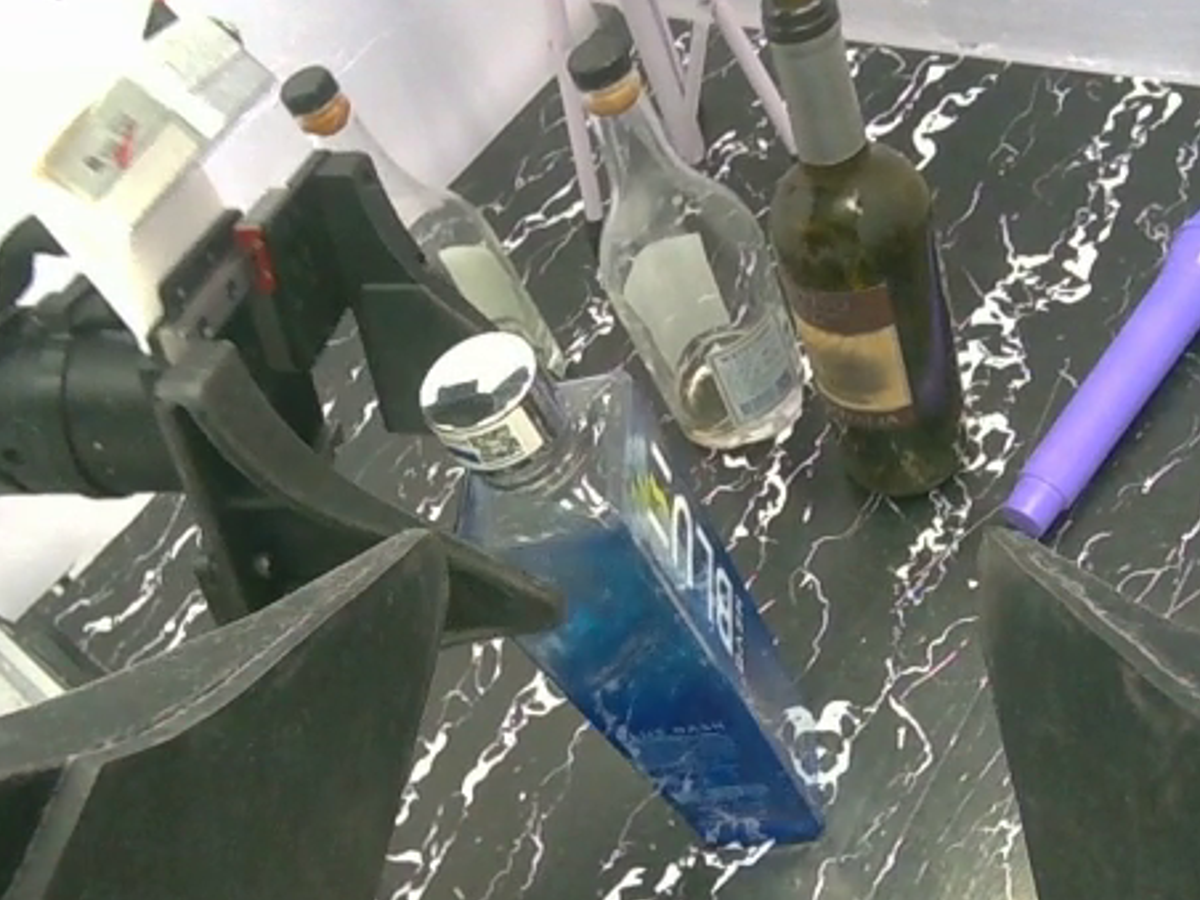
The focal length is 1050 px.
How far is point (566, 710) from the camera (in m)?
0.562
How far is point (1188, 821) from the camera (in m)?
0.084
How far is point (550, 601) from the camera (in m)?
0.292
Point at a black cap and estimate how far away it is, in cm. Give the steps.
Pixel: (803, 11)
Edge pixels: (764, 18), (836, 0)
Apparent size = √((836 - 764)² + (18 - 0)²) = 74 px
Real size ≈ 2.7 cm
Depth = focal length × real size / apparent size = 1050 × 2.7 / 74 = 38.3 cm
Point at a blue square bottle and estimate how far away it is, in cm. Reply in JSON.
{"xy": [659, 651], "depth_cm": 33.9}
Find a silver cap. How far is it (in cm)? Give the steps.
Pixel: (489, 404)
Edge pixels: (459, 346), (522, 463)
Apparent size = √((522 - 459)² + (463 - 346)²) = 133 px
Real size ≈ 3.8 cm
Depth = focal length × real size / apparent size = 1050 × 3.8 / 133 = 30.0 cm
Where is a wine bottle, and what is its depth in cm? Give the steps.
Pixel: (856, 211)
Edge pixels: (777, 248), (932, 224)
Apparent size = √((932 - 777)² + (248 - 224)²) = 157 px
Real size ≈ 6.7 cm
Depth = focal length × real size / apparent size = 1050 × 6.7 / 157 = 44.8 cm
